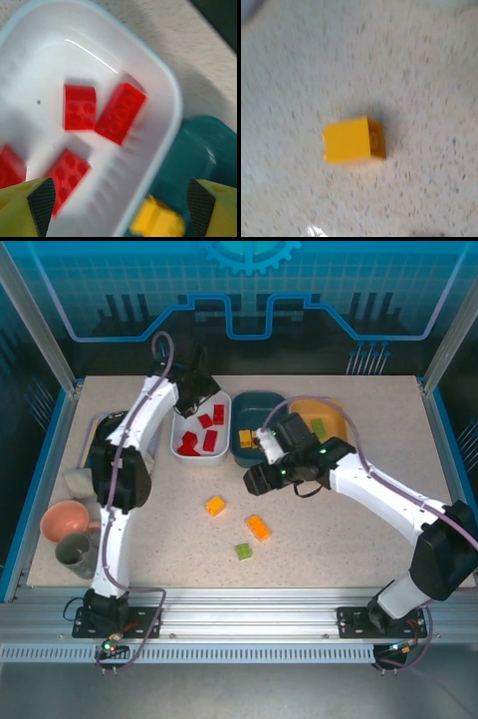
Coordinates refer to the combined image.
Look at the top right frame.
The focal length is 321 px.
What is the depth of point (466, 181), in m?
0.249
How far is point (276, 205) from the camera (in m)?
0.298
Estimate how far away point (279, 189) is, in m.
0.299
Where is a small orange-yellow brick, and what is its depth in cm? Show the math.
Position in the image: (354, 139)
Endpoints: (324, 142), (384, 137)
Size in pixels = sqrt((384 - 324)^2 + (142 - 137)^2) = 60 px
Physical size ≈ 4.9 cm
Distance = focal length * physical size / size in pixels = 321 * 4.9 / 60 = 26.2 cm
